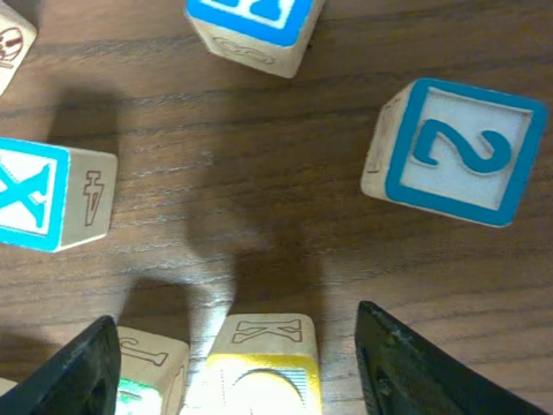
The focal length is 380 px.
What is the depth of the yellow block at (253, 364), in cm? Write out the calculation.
Real size ≈ 3.0 cm
Endpoints: (206, 364), (318, 364)
Size in pixels = 318 − 206 = 112 px
Depth = focal length × real size ÷ size in pixels = 380 × 3.0 ÷ 112 = 10.2 cm
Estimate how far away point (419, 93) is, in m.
0.09
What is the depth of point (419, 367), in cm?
6.5
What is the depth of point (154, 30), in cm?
13.2
